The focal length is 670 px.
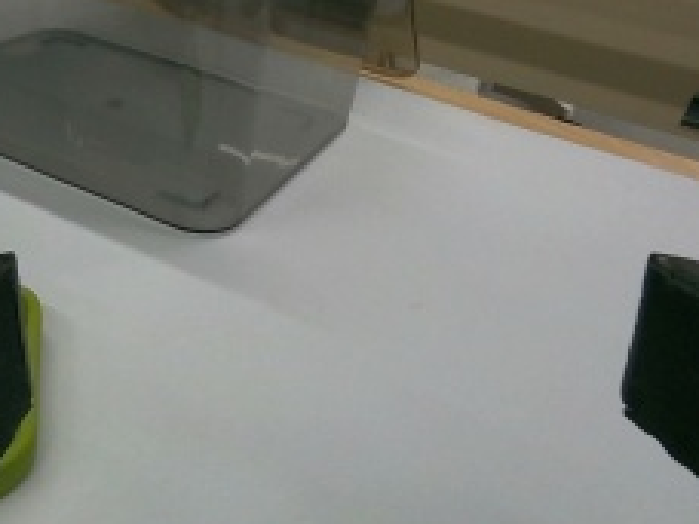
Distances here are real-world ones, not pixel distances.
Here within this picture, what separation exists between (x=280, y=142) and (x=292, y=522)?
0.548 ft

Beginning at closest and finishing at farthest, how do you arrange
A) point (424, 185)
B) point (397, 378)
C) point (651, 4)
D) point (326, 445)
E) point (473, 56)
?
point (326, 445) → point (397, 378) → point (424, 185) → point (651, 4) → point (473, 56)

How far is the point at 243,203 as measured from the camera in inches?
10.81

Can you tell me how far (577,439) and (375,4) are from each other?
9.07 inches

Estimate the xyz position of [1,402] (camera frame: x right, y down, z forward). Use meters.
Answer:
(-0.044, 0.018, 0.079)

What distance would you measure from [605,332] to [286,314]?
125mm

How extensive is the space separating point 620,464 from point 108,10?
0.23 m

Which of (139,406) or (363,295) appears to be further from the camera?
(363,295)

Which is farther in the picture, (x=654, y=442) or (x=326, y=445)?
(x=654, y=442)

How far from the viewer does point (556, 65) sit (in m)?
1.39

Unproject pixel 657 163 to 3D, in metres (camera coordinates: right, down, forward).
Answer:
(0.211, -0.069, 0.487)

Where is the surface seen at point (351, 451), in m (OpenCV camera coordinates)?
(0.000, 0.055, 0.196)

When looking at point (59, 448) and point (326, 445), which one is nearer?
point (59, 448)

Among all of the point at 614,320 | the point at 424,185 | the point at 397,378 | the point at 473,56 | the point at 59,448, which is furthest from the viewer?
the point at 473,56

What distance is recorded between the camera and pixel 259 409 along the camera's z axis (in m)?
0.20

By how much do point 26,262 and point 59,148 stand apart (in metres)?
0.06

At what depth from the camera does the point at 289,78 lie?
0.886ft

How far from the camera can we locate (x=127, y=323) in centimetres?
21.9

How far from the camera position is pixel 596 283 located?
301 millimetres

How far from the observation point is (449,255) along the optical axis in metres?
0.30

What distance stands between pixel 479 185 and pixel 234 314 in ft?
0.57

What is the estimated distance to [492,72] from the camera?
4.740ft

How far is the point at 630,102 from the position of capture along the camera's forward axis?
4.550ft
